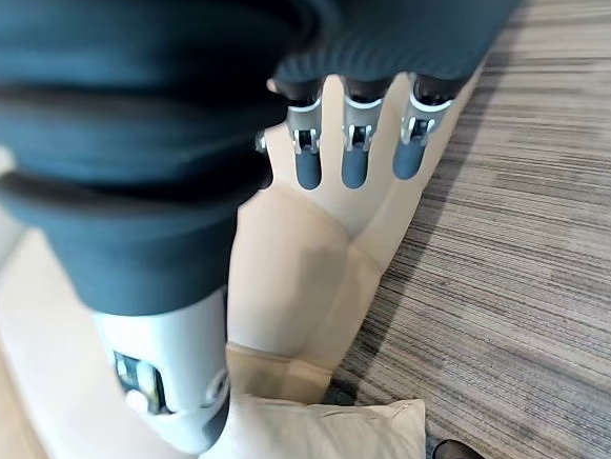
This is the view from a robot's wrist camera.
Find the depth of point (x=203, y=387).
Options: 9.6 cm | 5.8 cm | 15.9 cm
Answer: 5.8 cm
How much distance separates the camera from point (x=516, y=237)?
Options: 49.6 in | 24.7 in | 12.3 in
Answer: 24.7 in
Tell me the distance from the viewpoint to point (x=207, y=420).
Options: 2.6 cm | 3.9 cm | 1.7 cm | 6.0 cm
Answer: 6.0 cm
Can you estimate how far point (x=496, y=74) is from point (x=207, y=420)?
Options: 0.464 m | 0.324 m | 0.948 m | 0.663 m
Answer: 0.948 m
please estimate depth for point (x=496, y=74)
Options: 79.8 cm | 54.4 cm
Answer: 79.8 cm
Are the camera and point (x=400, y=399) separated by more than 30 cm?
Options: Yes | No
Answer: Yes
